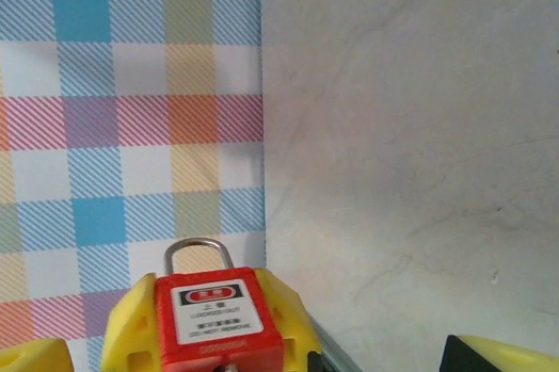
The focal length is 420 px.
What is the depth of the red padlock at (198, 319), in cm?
14.1
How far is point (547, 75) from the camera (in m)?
0.228
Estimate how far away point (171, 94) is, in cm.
74.1
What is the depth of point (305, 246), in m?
0.590
